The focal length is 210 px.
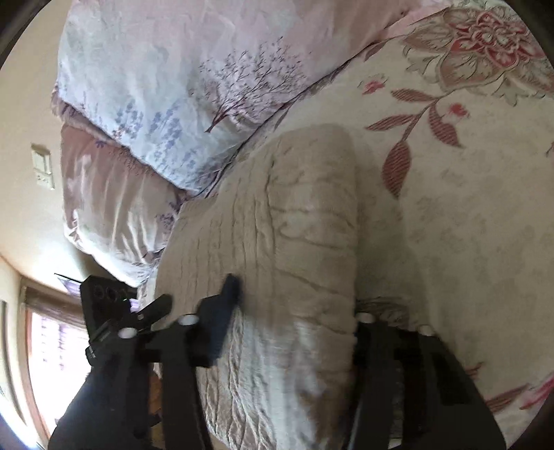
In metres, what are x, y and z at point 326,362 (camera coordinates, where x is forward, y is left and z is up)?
(0.070, -0.020, -0.054)

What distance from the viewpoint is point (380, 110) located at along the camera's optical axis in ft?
0.397

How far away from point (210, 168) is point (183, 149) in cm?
4.9

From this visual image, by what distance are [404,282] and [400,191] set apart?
1.87 inches

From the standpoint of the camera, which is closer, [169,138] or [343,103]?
[343,103]

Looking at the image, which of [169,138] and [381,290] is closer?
[381,290]

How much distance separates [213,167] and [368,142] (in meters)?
0.215

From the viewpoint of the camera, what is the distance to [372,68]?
0.133 metres

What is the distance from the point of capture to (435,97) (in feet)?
0.285

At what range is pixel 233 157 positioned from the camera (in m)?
0.275

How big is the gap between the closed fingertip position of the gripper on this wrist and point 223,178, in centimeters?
20.4

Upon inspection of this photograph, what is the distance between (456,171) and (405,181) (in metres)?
0.030

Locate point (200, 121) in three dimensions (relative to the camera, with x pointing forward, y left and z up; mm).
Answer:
(211, 85, 118)

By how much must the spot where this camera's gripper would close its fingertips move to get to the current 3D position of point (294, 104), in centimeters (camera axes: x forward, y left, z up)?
(7.6, -1.9, 16.9)

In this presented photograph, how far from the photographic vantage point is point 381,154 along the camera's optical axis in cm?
11.4

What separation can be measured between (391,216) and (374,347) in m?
0.066

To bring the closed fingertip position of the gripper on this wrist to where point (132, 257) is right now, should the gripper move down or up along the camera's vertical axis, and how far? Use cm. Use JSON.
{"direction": "down", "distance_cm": 3.8}

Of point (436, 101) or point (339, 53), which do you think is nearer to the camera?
point (436, 101)

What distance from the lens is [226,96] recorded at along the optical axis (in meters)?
0.188

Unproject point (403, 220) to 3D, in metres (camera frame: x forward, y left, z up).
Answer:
(0.093, -0.064, 0.002)

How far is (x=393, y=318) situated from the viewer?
8.3cm

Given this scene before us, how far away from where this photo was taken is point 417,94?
9.8 centimetres

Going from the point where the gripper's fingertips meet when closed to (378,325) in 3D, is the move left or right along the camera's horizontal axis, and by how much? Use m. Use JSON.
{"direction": "right", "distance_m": 0.042}

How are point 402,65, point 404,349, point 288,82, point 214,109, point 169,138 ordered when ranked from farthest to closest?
point 169,138, point 214,109, point 288,82, point 402,65, point 404,349

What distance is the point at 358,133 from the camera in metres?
0.133

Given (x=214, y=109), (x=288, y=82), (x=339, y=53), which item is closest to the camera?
(x=339, y=53)

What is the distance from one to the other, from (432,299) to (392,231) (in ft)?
0.135
